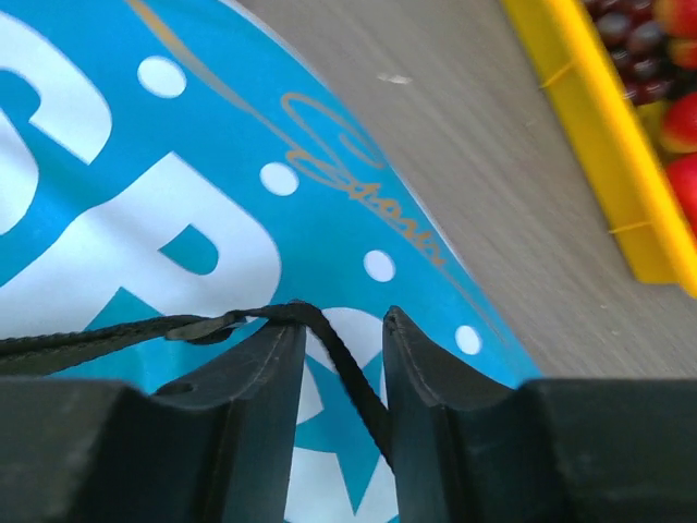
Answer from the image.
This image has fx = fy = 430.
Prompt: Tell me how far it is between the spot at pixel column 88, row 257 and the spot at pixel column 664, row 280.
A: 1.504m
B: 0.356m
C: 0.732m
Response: B

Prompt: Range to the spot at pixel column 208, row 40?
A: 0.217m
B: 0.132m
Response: A

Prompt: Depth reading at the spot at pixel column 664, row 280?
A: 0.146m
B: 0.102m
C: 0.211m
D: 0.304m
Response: D

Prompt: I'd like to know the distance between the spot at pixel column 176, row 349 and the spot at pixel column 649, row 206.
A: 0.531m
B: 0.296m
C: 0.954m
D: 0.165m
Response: B

